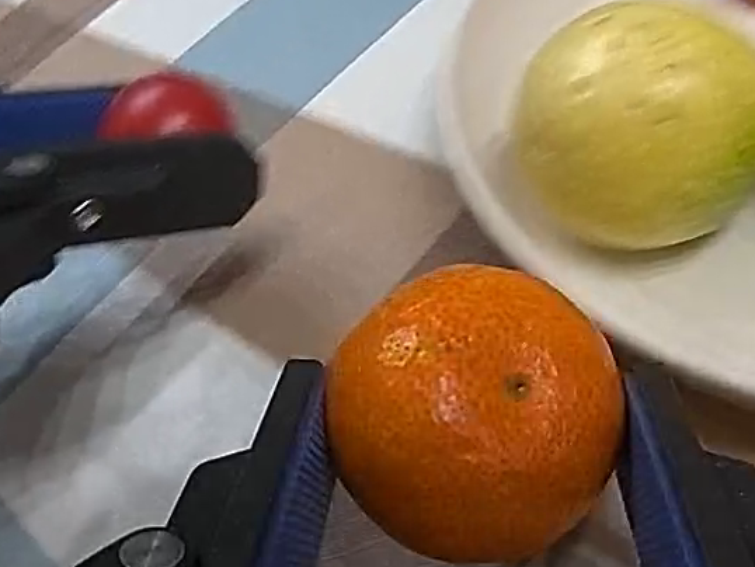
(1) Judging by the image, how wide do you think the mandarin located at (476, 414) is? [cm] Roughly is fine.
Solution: 4 centimetres
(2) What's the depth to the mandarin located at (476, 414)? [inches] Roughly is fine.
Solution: 4 inches
